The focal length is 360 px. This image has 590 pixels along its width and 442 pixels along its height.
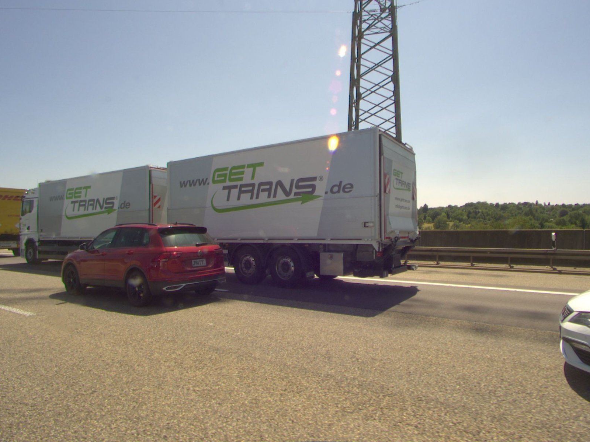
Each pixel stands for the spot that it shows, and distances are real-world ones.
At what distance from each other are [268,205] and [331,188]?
1.92m

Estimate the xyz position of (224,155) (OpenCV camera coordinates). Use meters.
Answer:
(-2.02, -1.80, 10.58)

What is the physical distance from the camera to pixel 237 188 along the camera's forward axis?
10.2 m

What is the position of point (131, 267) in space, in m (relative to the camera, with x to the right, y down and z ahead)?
(-3.23, 0.90, 7.38)

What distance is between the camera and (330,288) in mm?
9317

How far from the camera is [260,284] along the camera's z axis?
10122mm

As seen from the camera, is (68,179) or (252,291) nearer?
(252,291)

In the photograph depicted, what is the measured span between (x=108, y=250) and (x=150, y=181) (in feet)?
17.0

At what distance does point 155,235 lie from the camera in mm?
7359

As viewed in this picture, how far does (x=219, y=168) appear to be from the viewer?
10.7m

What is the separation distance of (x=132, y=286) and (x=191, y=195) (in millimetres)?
4438

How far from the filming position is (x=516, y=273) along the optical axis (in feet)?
39.7

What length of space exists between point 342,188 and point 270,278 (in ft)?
14.2

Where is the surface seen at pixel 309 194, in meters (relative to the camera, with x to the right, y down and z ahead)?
(0.38, -0.62, 8.88)

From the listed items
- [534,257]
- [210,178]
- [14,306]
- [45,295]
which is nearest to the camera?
[14,306]

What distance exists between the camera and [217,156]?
423 inches

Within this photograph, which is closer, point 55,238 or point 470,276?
point 470,276

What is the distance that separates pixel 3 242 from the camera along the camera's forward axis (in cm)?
2313

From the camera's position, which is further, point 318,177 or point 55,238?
point 55,238

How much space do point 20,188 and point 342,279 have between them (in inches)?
889

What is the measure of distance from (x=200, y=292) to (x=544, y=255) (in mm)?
11645

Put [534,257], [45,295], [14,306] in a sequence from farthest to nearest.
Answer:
[534,257]
[45,295]
[14,306]

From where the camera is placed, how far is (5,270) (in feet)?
47.5
